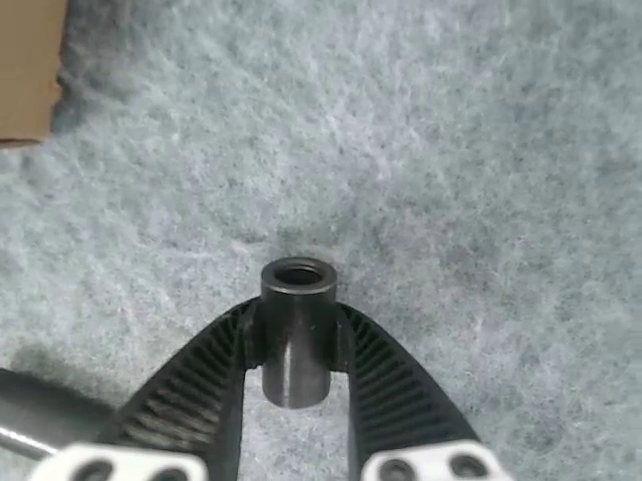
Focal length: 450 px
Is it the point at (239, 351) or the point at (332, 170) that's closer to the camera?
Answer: point at (239, 351)
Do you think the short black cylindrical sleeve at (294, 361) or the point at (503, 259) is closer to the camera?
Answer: short black cylindrical sleeve at (294, 361)
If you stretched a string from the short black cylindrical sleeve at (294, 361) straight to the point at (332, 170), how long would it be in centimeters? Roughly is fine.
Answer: 5
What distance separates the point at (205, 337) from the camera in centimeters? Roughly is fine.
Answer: 10
